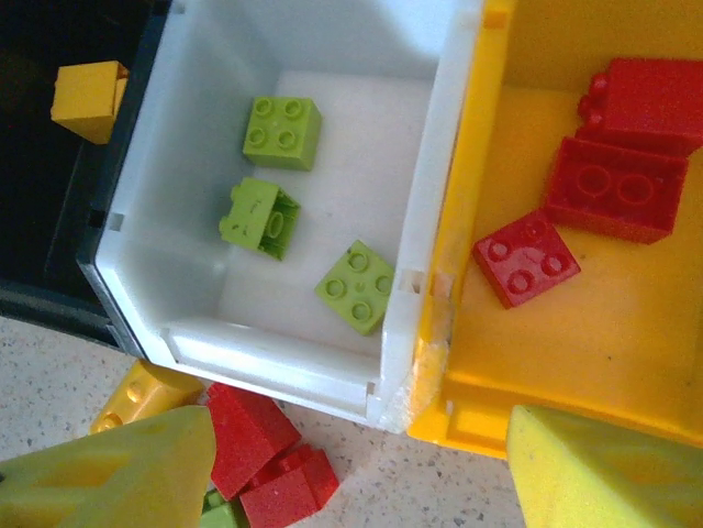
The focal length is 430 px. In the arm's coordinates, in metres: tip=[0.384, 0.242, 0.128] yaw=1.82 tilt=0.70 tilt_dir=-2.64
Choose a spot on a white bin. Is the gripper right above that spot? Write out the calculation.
White bin: at (275, 363)
Going straight down, the gripper lands at: (395, 401)
Gap right in the picture ≈ -0.050 m
Gap up in the picture ≈ 0.014 m
Picture right, in the arm's axes = (cos(yaw), sin(yaw)) = (cos(1.82), sin(1.82)) = (-0.247, 0.969)
Picture up, in the arm's axes = (-sin(yaw), cos(yaw)) = (-0.969, -0.247)
Move = gap right × picture right + gap up × picture up = -0.050 × (-0.247, 0.969) + 0.014 × (-0.969, -0.247) = (-0.001, -0.052) m
New position = tip + move = (0.384, 0.242) + (-0.001, -0.052) = (0.383, 0.190) m
Length of the move = √((-0.001)² + (-0.052)²) = 0.052 m
Lined up (within 0.02 m)? 0.052 ≥ 0.02, so no
